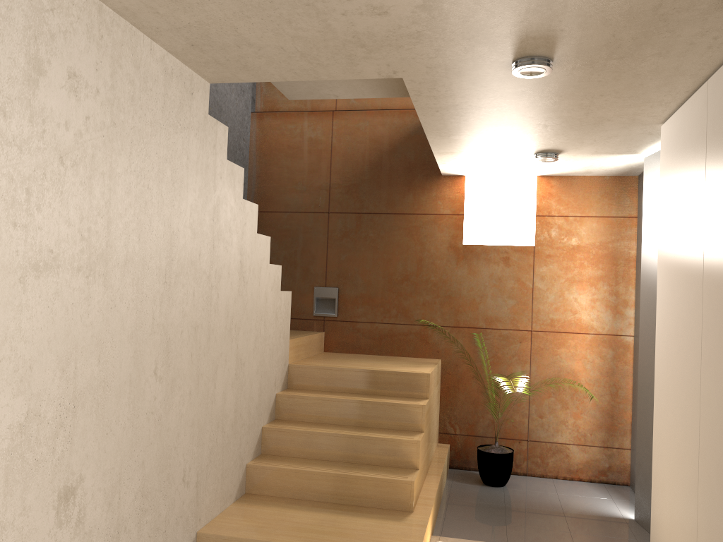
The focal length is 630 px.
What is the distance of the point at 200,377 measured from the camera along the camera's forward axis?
323 centimetres

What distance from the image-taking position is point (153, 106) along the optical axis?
8.87 feet

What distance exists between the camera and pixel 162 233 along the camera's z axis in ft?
9.21

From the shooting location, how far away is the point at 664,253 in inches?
136

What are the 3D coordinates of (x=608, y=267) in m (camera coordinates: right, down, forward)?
(2.03, -0.03, 5.16)

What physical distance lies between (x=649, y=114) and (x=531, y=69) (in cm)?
110

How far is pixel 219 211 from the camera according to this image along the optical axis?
338 cm

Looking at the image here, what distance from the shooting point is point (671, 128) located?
3.39 meters

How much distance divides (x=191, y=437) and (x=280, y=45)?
1.93 meters

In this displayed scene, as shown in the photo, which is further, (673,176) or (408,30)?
(673,176)

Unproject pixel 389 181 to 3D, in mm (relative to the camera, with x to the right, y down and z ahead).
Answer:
(248, -793, 5559)

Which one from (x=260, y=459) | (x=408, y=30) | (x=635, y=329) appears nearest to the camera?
(x=408, y=30)

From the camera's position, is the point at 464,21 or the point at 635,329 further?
the point at 635,329

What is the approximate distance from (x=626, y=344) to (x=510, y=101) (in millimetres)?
2701

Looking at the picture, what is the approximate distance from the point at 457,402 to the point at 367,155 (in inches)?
90.9

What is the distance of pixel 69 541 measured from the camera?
2.25 meters

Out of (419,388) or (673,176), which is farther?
(419,388)

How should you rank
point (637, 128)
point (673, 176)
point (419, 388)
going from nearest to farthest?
point (673, 176), point (637, 128), point (419, 388)

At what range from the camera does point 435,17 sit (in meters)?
2.34

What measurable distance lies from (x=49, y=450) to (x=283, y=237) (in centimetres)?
374

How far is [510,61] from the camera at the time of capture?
2.76m

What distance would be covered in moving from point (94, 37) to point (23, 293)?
3.23ft

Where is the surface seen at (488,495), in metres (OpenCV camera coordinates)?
(0.96, 1.68, 4.70)
